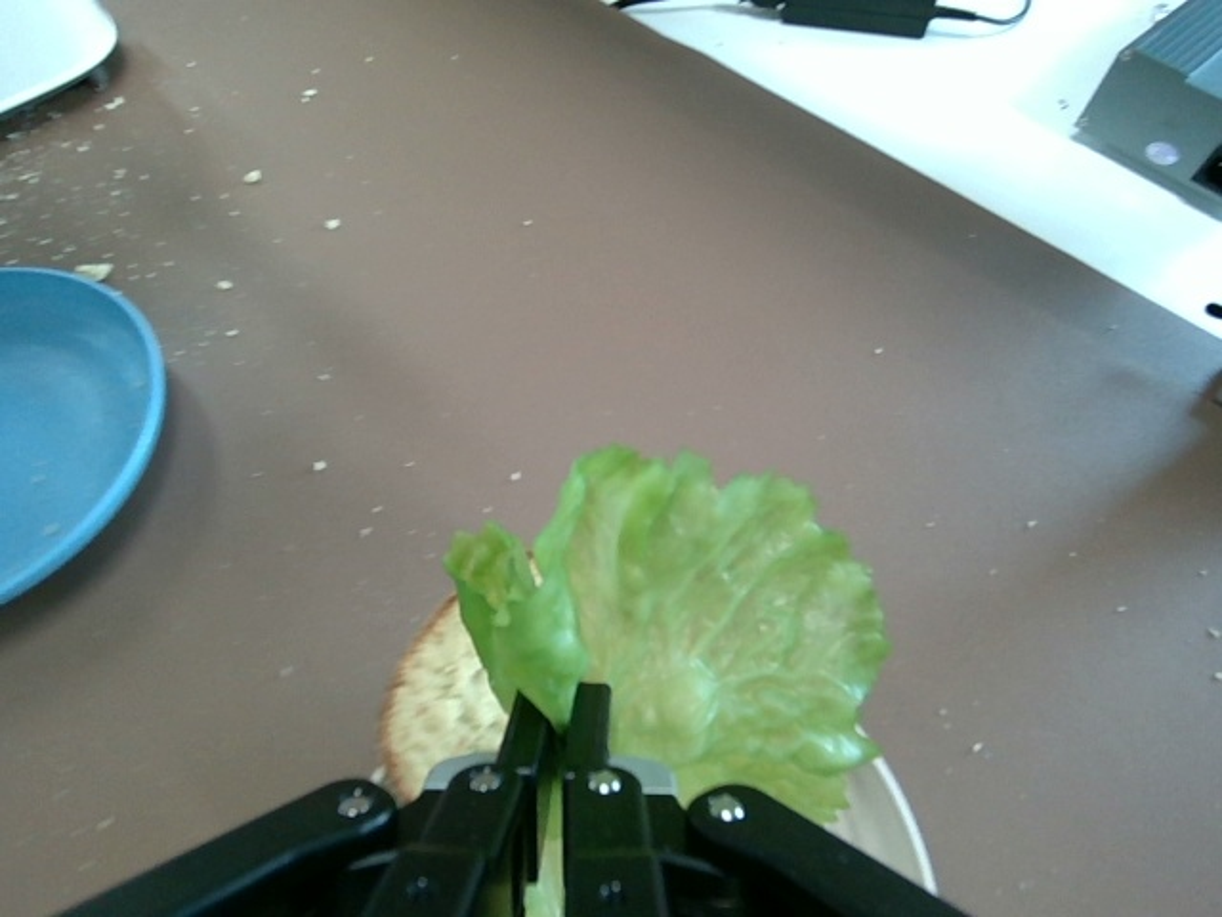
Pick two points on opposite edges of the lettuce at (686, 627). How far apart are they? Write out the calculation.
Physical size ≈ 9.5 cm
Edges: (459, 594), (885, 656)
Apparent size = √((885 - 459)² + (656 - 594)²) = 430 px
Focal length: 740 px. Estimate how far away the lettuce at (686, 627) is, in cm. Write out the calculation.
Depth = focal length · physical size / apparent size = 740 · 9.5 / 430 = 16.3 cm
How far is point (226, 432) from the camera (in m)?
0.362
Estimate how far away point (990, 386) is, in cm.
37.8
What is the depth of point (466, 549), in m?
0.160
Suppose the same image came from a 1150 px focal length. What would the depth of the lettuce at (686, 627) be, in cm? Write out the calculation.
Depth = focal length · physical size / apparent size = 1150 · 9.5 / 430 = 25.4 cm
